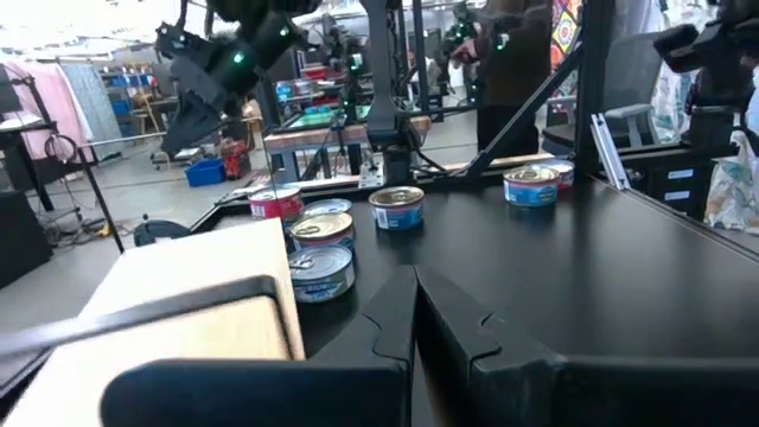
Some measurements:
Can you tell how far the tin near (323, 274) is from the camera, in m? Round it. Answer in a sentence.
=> I'd say 0.43 m.
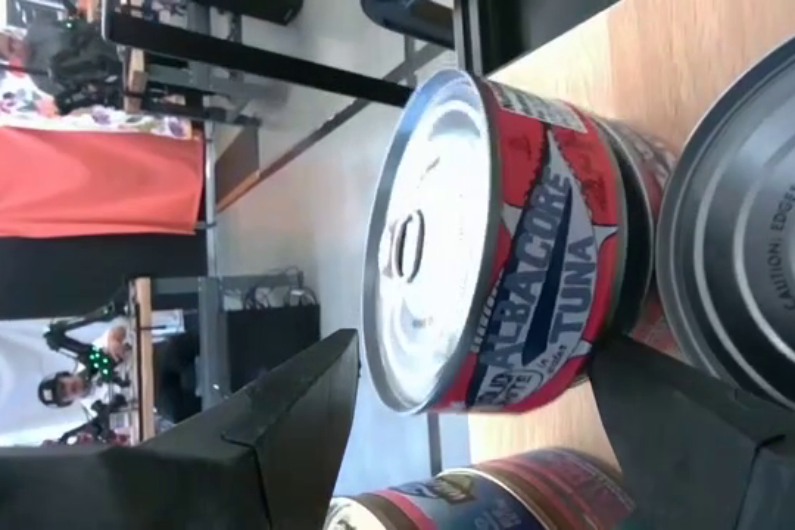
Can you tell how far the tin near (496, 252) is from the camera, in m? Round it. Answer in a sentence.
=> I'd say 0.09 m.
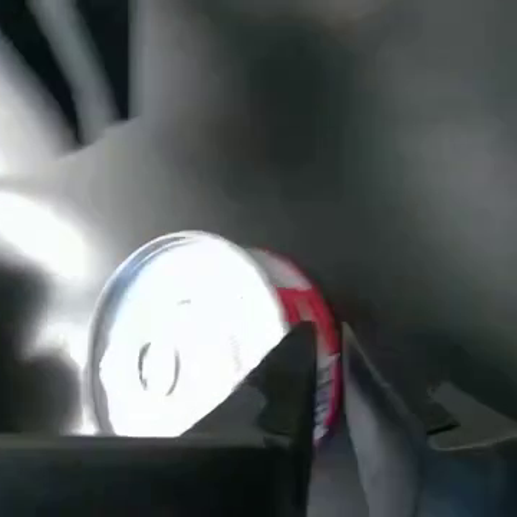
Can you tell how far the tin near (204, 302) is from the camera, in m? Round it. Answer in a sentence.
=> I'd say 0.14 m.
